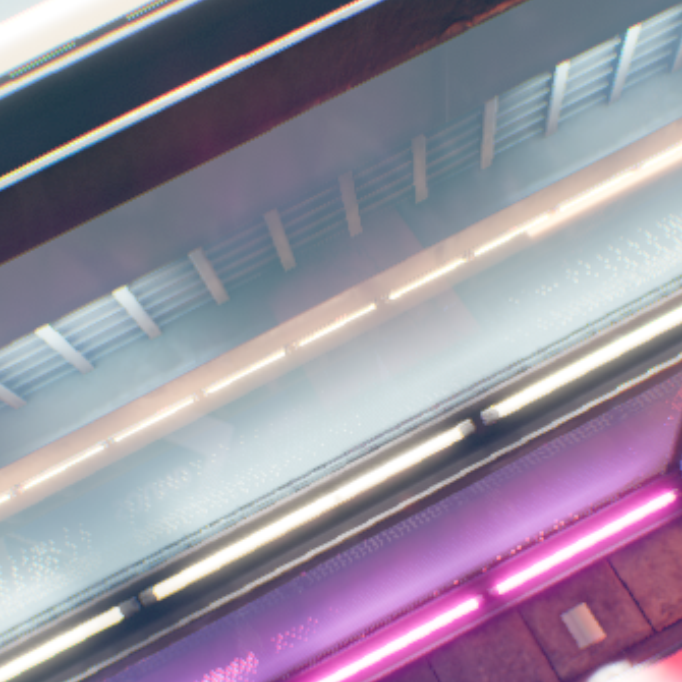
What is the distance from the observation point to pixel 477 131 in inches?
625

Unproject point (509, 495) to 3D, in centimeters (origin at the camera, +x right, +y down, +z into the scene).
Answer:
(212, 196, 789)

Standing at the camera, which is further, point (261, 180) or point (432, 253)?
point (432, 253)

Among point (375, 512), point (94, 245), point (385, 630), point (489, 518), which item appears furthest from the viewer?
point (94, 245)

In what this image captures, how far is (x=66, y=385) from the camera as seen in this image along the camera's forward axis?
15314 millimetres

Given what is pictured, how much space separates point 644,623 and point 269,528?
5.35m

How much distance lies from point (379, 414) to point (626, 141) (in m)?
17.6

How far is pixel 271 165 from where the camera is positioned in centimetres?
1166

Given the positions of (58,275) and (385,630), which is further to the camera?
(58,275)

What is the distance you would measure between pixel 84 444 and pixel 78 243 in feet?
20.2

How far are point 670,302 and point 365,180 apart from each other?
11.6m

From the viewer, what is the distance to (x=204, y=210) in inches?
461

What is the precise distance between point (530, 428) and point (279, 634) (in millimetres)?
4874

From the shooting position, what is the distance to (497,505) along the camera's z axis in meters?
7.85

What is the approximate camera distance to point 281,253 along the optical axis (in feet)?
50.5

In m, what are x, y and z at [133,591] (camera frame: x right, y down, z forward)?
(-1.34, 1.62, 4.00)

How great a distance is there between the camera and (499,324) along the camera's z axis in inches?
1278

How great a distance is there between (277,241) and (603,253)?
80.7 feet

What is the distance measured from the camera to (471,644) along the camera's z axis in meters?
7.03

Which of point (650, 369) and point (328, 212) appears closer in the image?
point (650, 369)

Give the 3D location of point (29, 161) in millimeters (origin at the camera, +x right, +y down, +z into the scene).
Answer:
(-791, -437, 1771)

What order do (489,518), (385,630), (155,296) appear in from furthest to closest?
(155,296), (489,518), (385,630)

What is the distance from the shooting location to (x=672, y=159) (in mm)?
17691
